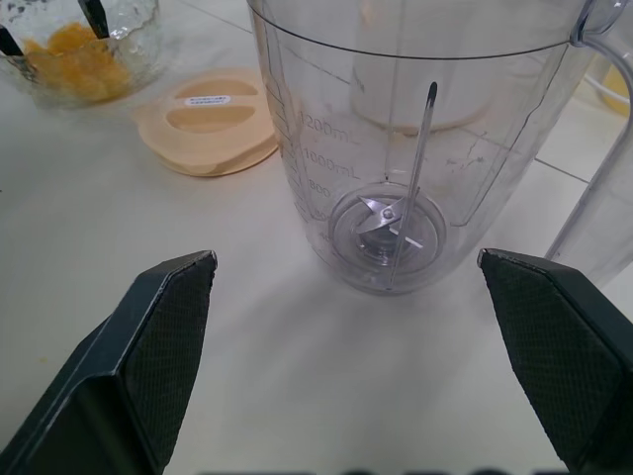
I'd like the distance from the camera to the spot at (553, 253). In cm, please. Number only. 13.9
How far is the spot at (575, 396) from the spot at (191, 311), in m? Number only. 0.074
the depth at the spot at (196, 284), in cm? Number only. 8.6
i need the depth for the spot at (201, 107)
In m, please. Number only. 0.324
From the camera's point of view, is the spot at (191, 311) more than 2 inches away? yes
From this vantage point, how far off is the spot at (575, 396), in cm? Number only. 6.6
